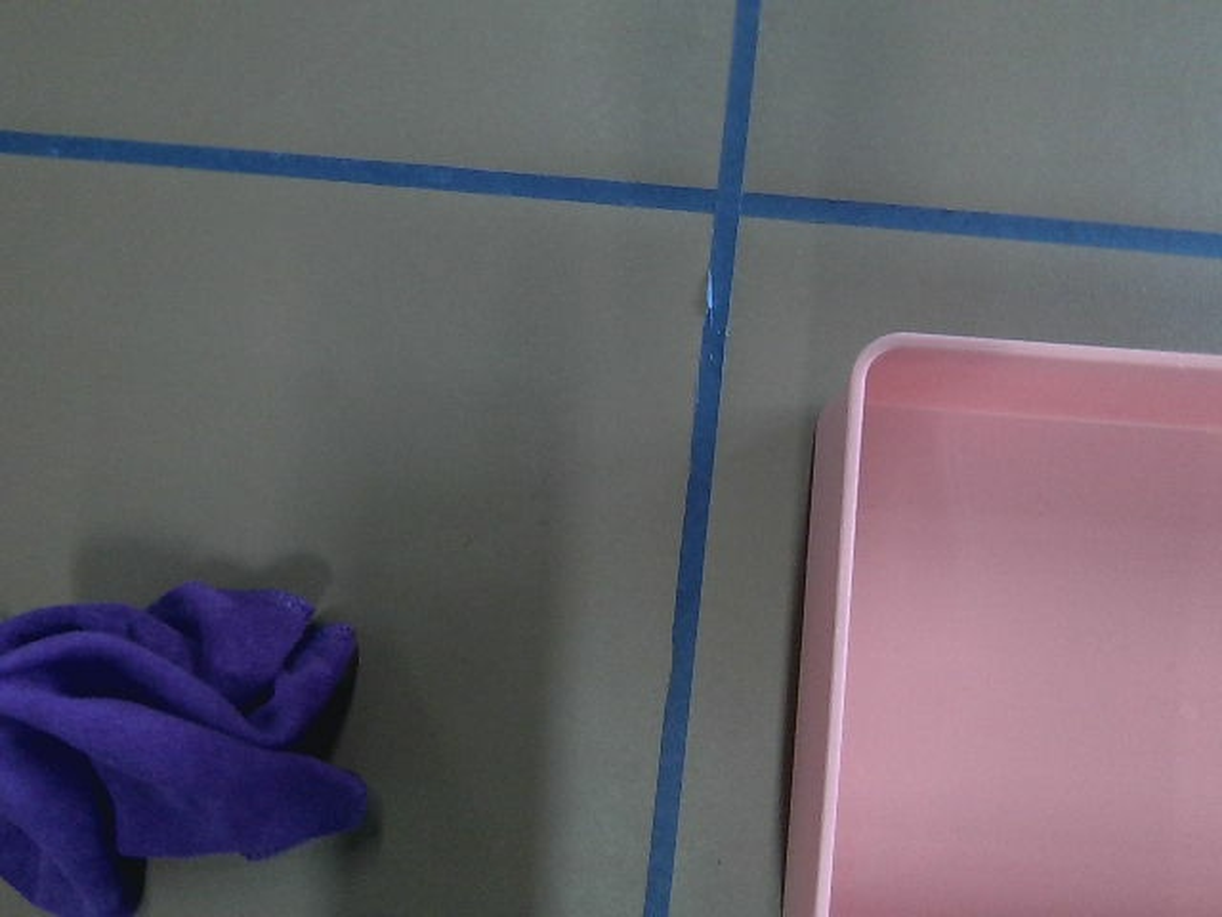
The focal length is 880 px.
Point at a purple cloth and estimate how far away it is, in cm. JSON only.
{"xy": [161, 734], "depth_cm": 30.9}
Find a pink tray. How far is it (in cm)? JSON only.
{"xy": [1011, 648], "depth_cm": 35.9}
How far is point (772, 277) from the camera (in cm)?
37.4
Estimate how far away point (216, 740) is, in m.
0.320
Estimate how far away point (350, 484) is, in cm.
37.7
